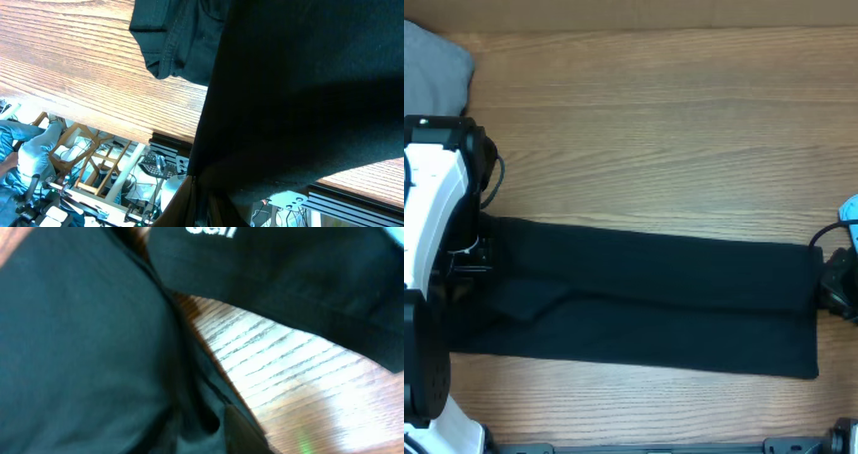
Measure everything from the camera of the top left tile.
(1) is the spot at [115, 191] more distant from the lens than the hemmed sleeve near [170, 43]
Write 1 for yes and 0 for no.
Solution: 1
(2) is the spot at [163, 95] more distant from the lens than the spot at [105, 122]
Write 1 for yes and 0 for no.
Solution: 0
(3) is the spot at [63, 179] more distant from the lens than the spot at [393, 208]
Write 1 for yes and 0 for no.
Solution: 1
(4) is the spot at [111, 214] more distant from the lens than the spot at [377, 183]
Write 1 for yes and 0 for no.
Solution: 1
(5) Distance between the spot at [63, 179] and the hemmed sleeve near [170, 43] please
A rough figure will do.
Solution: Around 147 centimeters
